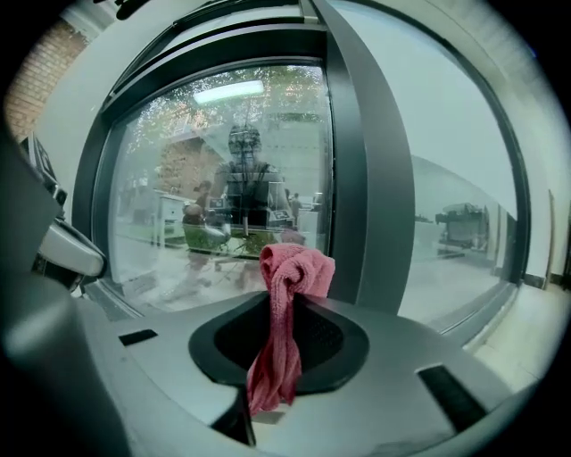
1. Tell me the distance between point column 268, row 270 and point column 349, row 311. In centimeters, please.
Estimated: 6.4 cm.
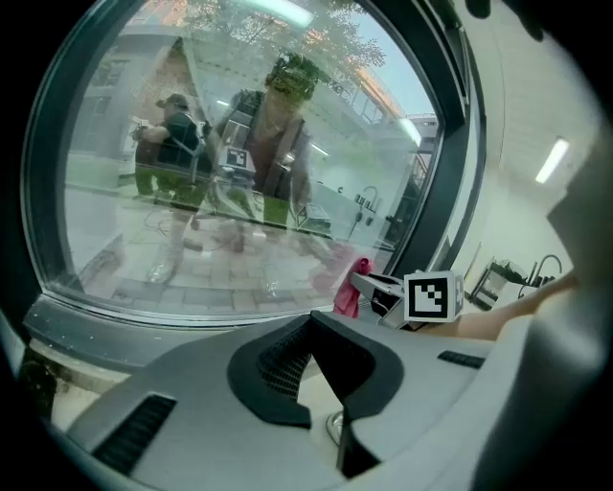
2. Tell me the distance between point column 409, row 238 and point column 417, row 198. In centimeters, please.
Estimated: 14.3 cm.
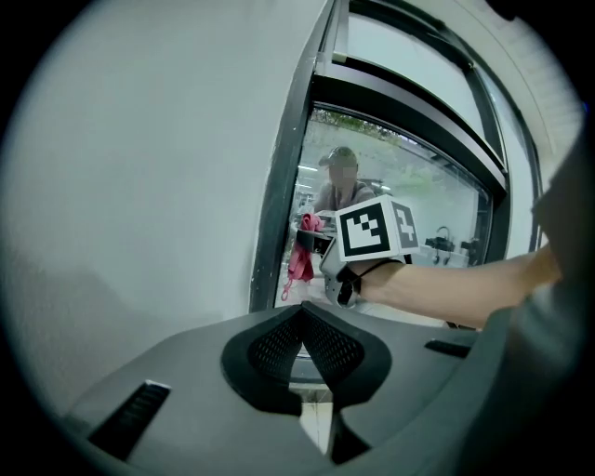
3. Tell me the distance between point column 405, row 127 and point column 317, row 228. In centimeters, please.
Estimated: 38.2 cm.
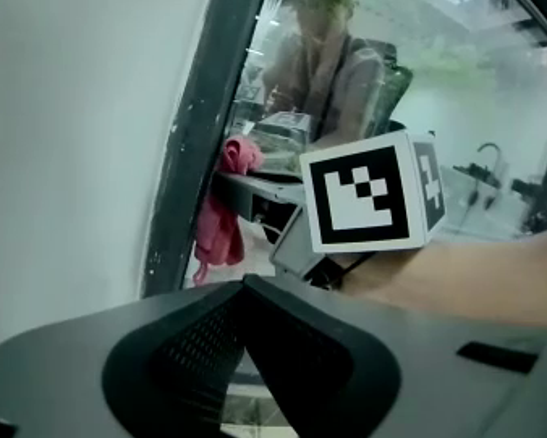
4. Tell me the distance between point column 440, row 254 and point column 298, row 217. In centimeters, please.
Estimated: 10.3 cm.
